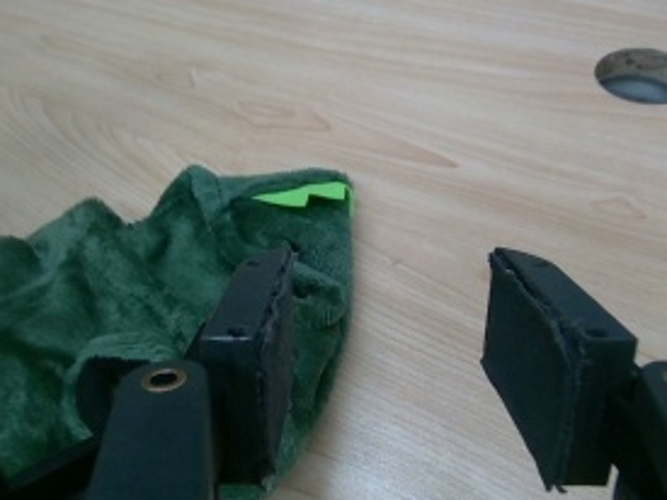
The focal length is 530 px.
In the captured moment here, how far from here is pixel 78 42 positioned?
37.9cm

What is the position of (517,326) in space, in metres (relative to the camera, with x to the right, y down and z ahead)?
(0.031, 0.013, 0.086)

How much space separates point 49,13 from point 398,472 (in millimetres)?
428

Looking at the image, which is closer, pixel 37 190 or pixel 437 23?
pixel 37 190

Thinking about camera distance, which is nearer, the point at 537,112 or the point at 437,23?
the point at 537,112

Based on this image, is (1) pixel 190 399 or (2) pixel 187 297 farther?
(2) pixel 187 297

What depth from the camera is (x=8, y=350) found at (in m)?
0.19

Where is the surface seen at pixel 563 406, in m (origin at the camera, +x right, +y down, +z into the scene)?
(0.032, 0.022, 0.072)

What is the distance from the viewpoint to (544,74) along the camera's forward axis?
287 millimetres

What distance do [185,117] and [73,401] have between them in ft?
0.59

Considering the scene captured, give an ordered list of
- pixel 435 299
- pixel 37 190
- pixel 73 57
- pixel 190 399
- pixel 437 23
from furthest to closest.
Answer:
pixel 73 57 → pixel 437 23 → pixel 37 190 → pixel 435 299 → pixel 190 399

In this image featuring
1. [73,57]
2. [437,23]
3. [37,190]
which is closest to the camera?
[37,190]

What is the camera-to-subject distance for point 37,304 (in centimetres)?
20.7

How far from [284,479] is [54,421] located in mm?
80

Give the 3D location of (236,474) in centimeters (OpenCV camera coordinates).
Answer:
(-1.4, 3.3, 7.6)

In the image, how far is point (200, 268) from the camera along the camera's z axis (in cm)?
22.9

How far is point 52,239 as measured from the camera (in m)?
0.23

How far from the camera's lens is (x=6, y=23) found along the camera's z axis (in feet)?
1.36

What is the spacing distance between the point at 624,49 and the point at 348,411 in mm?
253

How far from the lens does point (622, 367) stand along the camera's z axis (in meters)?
0.07

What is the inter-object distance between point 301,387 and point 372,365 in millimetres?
34

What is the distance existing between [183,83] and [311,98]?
0.09m

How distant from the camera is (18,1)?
1.434ft
